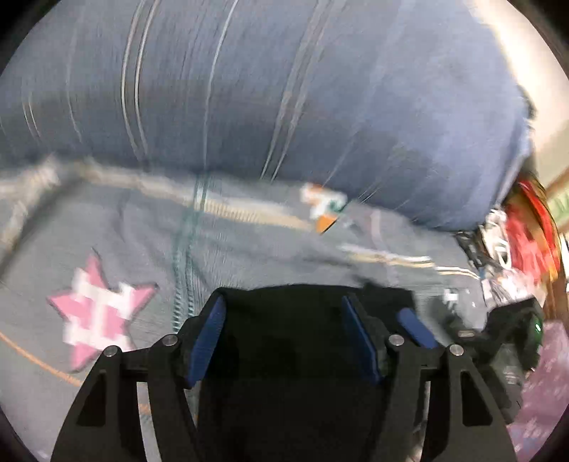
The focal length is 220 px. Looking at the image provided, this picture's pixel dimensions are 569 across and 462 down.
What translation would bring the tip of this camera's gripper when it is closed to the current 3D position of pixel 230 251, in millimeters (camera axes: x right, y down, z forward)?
(-45, -23, 57)

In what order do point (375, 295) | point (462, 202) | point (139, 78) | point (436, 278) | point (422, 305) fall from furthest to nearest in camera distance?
point (462, 202) > point (436, 278) > point (422, 305) > point (375, 295) > point (139, 78)

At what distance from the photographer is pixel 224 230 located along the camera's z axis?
0.645 ft

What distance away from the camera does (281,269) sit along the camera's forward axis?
0.647 ft

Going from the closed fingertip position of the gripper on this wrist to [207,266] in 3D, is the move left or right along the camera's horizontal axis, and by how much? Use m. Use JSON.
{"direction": "left", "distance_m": 0.062}

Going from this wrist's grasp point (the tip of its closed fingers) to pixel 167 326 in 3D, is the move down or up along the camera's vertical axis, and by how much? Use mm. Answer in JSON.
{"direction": "down", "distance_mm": 29}

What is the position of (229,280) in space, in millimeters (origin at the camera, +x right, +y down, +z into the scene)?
(-43, 35, 173)

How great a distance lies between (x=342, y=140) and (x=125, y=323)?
0.262 metres

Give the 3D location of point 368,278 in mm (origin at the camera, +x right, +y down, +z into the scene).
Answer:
(96, 45, 228)

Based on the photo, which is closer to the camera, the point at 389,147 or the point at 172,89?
the point at 172,89

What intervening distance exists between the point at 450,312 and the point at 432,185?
210 mm

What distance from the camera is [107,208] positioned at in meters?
0.156

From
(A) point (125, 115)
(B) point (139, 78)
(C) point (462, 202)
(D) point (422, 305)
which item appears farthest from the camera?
(C) point (462, 202)

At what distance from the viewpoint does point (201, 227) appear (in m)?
0.189

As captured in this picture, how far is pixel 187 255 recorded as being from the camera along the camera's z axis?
170 mm

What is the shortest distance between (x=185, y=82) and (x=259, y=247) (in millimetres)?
165

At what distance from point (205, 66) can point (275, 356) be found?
232 mm

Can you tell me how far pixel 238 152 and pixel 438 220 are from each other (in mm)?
421

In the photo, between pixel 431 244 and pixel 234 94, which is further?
pixel 431 244

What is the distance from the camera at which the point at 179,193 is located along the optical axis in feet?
0.655

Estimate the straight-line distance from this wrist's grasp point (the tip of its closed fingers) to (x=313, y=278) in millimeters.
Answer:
79

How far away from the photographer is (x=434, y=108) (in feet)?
0.621

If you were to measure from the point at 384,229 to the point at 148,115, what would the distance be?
322mm

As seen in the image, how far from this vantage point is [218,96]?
154 mm

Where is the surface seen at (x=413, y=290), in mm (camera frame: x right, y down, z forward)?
(173, 69, 247)

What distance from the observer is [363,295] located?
0.201 meters

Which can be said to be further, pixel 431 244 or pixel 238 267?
pixel 431 244
